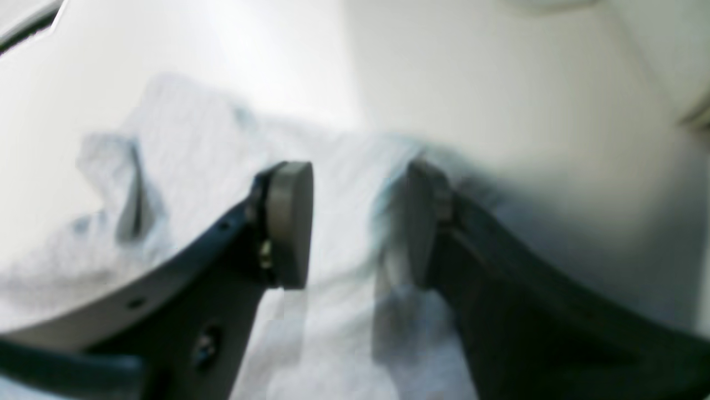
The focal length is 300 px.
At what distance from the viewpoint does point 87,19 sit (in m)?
0.293

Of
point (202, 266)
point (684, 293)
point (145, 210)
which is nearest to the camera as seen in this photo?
point (202, 266)

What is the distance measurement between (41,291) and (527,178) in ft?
1.026

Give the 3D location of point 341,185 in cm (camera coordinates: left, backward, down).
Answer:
(0.9, -18.6, -0.9)

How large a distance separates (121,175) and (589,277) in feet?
0.965

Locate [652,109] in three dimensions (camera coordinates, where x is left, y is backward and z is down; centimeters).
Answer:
(-17.7, -17.8, -5.4)

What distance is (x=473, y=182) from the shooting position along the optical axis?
0.179 metres

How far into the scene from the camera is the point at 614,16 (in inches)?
7.99

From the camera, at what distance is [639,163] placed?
170mm

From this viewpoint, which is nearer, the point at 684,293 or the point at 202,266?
the point at 202,266

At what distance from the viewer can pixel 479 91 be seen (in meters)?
0.200

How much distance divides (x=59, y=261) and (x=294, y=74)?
204 mm

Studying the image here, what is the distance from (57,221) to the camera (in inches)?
8.28

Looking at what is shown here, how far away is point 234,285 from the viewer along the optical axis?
7.7 cm

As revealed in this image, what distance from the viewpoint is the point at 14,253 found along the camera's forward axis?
208mm

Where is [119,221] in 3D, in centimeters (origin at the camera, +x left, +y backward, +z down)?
(15.6, -20.0, 1.4)

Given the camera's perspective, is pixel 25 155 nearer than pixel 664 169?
No

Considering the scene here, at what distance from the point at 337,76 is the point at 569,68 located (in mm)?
154

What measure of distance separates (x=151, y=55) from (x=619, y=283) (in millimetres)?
367

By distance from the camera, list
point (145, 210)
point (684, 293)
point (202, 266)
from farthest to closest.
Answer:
point (145, 210)
point (684, 293)
point (202, 266)

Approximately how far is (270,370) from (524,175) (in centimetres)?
17.7

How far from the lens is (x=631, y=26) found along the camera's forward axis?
0.643 ft
